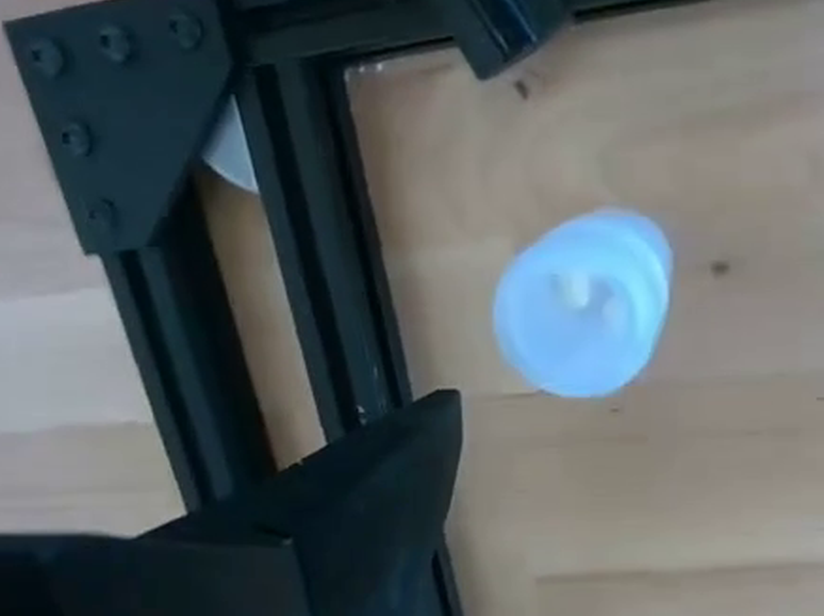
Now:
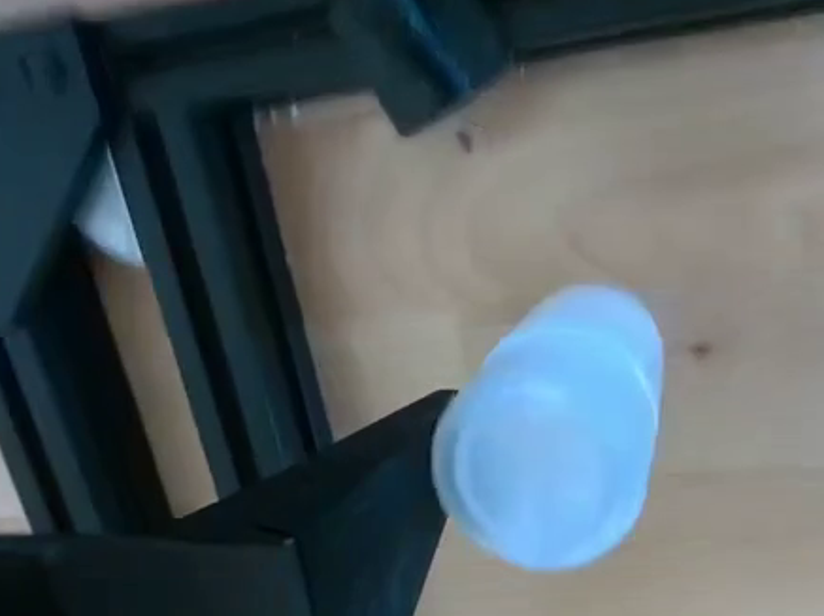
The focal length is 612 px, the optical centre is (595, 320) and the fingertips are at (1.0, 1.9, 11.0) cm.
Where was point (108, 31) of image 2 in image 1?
out of view
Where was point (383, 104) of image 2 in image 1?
[466, 53]
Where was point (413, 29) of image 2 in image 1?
out of view
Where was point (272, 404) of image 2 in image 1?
[359, 317]
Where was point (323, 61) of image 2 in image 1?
[415, 19]
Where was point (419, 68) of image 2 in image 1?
[497, 23]
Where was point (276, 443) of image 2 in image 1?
[364, 352]
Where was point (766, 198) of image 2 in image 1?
[774, 140]
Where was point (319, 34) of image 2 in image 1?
out of view
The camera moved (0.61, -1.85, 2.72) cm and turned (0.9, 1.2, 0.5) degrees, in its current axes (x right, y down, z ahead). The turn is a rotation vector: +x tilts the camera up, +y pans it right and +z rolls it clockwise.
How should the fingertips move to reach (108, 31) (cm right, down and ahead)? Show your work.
Match in image 1: out of view, so can't triangulate
Estimated depth ≈ 12.2 cm
Right of the camera ≈ -9.9 cm
Down from the camera ≈ -5.9 cm
From the fingertips = (right, down, depth) - fingertips = (-9.9, -5.9, 12.2) - (1.0, 1.9, 11.0) = (-10.9, -7.8, 1.2) cm
Between the fingers? no
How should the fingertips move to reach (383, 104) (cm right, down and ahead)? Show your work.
Match in image 1: (466, 53)
Lens distortion: small
Without the rotation = (466, 53) rotated by (-0.9, -1.2, -0.5) degrees = (451, 64)
Disparity in x = 451 - 383 = 68 px
Pixels from centre = 451 - 595 = -144 px
Depth = (focal length * move right - pixels from centre * move ahead) / disparity = (612 * 0.61 - (-144) * 2.72) / 68 = (373.32 - (-391.68)) / 68 = 765 / 68 = 11.2 cm
Right of the camera = (x - centre x) * depth / focal length = (383 - 595) * 11.2 / 612 = -3.9 cm
Down from the camera = (y - centre y) * depth / focal length = (104 - 320) * 11.2 / 612 = -4.0 cm
From the fingertips = (right, down, depth) - fingertips = (-3.9, -4.0, 11.2) - (1.0, 1.9, 11.0) = (-4.9, -5.9, 0.2) cm
Between the fingers? no
